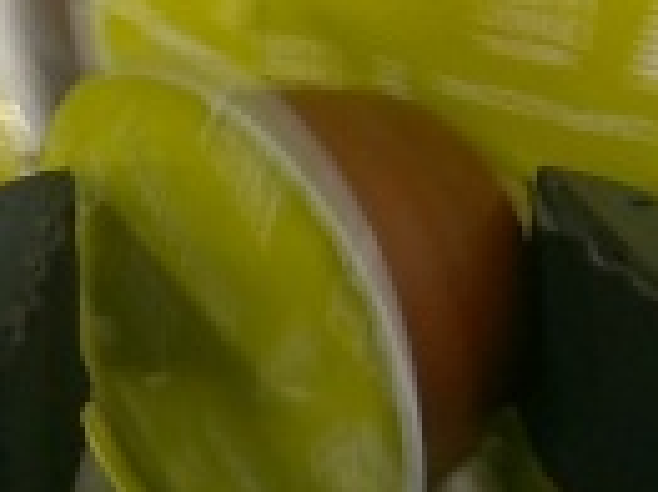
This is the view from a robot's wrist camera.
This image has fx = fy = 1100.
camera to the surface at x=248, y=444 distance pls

84 millimetres

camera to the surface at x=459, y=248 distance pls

83 millimetres

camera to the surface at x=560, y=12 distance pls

103 millimetres

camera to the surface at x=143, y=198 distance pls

86 millimetres

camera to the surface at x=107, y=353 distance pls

92 millimetres

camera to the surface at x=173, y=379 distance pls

88 millimetres

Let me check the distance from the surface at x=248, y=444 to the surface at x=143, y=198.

21 millimetres

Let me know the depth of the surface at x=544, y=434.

92 millimetres

